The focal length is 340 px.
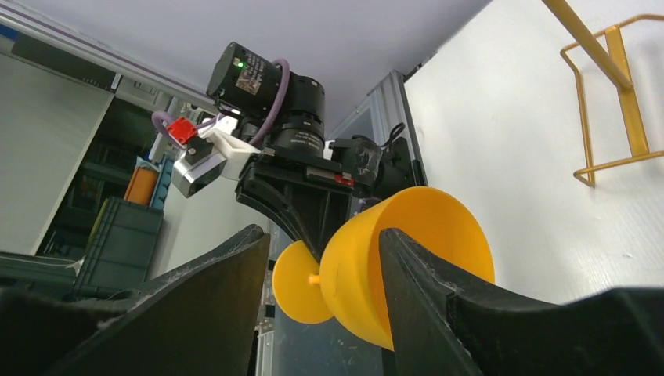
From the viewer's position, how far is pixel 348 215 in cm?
32.9

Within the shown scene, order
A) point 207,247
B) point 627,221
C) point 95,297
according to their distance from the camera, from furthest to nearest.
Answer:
point 207,247 > point 95,297 > point 627,221

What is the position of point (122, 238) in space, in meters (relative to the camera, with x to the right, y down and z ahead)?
(-1.233, 0.311, 1.996)

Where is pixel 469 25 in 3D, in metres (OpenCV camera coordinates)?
(0.247, -0.284, 0.590)

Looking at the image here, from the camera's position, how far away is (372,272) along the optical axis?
0.160 m

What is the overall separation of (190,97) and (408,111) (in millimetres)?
475

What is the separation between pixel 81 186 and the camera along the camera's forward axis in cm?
248.0

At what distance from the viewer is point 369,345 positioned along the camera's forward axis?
1.794 feet

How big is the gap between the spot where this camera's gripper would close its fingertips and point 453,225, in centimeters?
8.0

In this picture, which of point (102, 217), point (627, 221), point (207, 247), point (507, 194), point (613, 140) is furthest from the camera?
point (207, 247)

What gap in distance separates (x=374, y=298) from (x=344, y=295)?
0.080 feet

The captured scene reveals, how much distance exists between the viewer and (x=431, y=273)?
0.280ft

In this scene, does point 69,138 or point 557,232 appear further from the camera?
point 69,138

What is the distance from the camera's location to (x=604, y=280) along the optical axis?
32.3 cm

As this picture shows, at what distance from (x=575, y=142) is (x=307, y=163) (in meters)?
0.314

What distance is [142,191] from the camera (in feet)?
7.595

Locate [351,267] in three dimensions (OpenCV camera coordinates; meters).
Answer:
(0.011, 0.041, 0.171)

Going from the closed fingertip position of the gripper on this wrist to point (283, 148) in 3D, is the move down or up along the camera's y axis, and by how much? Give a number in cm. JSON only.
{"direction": "up", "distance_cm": 5.2}

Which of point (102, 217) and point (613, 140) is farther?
point (102, 217)

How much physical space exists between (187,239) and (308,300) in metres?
2.195

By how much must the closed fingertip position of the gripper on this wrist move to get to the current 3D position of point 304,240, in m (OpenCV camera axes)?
(-0.021, 0.032, 0.162)

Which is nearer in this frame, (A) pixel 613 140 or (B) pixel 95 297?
(A) pixel 613 140

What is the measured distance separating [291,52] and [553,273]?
0.601 m

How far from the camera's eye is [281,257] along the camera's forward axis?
1.005ft

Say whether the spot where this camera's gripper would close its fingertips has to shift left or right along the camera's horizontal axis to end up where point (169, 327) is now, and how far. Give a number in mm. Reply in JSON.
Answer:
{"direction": "left", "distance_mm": 25}

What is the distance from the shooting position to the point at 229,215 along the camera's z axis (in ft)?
8.440

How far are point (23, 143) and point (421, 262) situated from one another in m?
3.061
